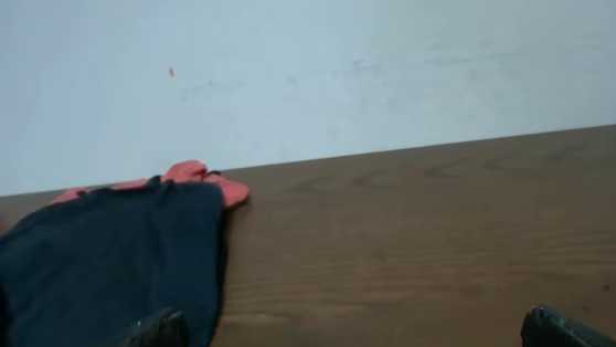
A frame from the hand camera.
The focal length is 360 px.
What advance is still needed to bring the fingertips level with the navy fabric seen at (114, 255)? 0.229 m
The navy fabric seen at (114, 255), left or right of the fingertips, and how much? left by 0.247 m
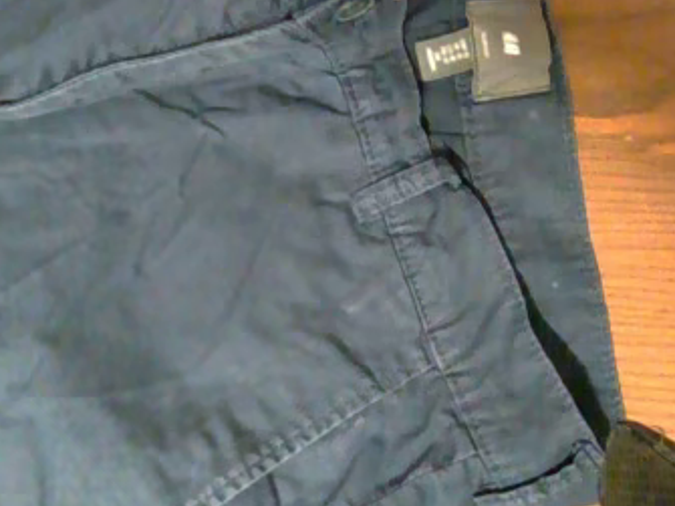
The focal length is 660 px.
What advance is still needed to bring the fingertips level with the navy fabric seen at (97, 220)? 0.202 m
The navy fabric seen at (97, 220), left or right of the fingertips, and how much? left by 0.085 m
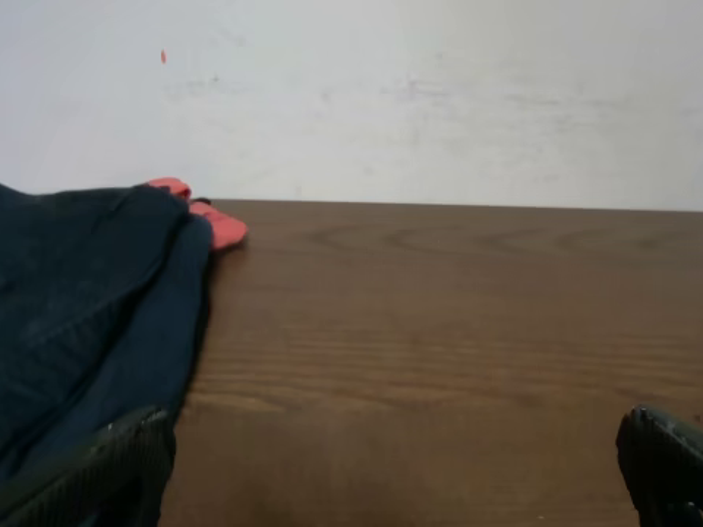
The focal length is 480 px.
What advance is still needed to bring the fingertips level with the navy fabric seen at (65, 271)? 0.255 m
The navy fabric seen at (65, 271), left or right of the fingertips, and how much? left by 0.260 m
